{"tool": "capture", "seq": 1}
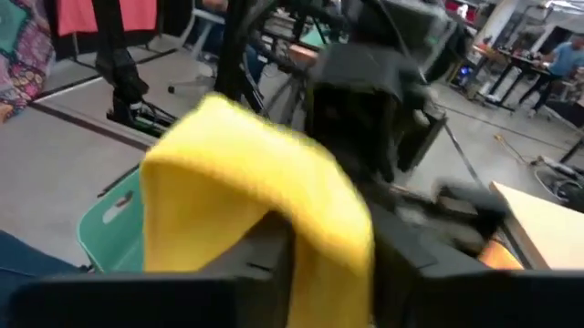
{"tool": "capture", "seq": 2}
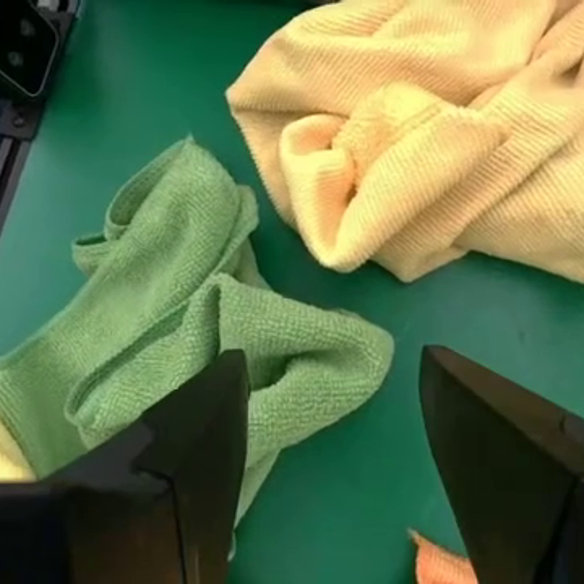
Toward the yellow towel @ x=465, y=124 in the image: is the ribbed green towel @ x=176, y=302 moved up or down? up
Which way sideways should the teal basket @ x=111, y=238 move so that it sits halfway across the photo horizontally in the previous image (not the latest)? right
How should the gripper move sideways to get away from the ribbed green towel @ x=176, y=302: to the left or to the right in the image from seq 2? right
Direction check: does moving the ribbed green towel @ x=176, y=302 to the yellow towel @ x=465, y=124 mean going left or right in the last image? right
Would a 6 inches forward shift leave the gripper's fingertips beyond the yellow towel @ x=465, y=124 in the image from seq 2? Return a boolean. true
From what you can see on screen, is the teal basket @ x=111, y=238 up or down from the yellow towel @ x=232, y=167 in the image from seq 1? down
